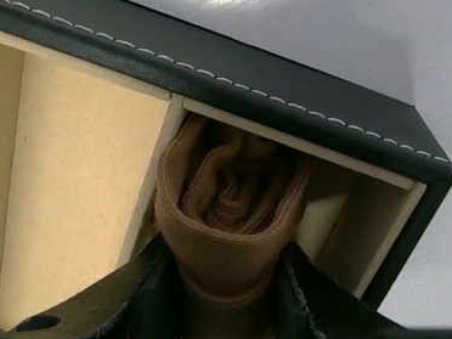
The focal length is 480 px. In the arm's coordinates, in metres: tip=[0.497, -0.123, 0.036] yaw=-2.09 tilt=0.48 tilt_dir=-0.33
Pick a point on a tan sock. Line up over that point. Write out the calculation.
Tan sock: pixel (231, 185)
Going straight down, the gripper lands at: (230, 235)
Offset right in the picture ~ 0.003 m
Offset up in the picture ~ 0.027 m
Picture right, in the arm's axes = (cos(yaw), sin(yaw)) = (cos(-2.09), sin(-2.09)) = (-0.496, -0.868)
Picture up, in the arm's axes = (-sin(yaw), cos(yaw)) = (0.868, -0.496)
Move = offset right * picture right + offset up * picture up = 0.003 * (-0.496, -0.868) + 0.027 * (0.868, -0.496) = (0.022, -0.016) m
Target = tip + move = (0.497, -0.123) + (0.022, -0.016) = (0.519, -0.139) m
Distance to move = sqrt(0.022**2 + (-0.016)**2) = 0.027 m
Lined up before the move (within 0.02 m)? 0.027 >= 0.02, so no
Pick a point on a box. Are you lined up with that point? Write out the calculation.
Box: pixel (55, 85)
Going straight down, the gripper lands at: (230, 235)
Offset right in the picture ~ -0.060 m
Offset up in the picture ~ 0.042 m
Picture right, in the arm's axes = (cos(yaw), sin(yaw)) = (cos(-2.09), sin(-2.09)) = (-0.496, -0.868)
Picture up, in the arm's axes = (-sin(yaw), cos(yaw)) = (0.868, -0.496)
Move = offset right * picture right + offset up * picture up = -0.060 * (-0.496, -0.868) + 0.042 * (0.868, -0.496) = (0.066, 0.031) m
Target = tip + move = (0.497, -0.123) + (0.066, 0.031) = (0.563, -0.092) m
Distance to move = sqrt(0.066**2 + 0.031**2) = 0.073 m
Lined up (within 0.02 m)? 0.073 >= 0.02, so no
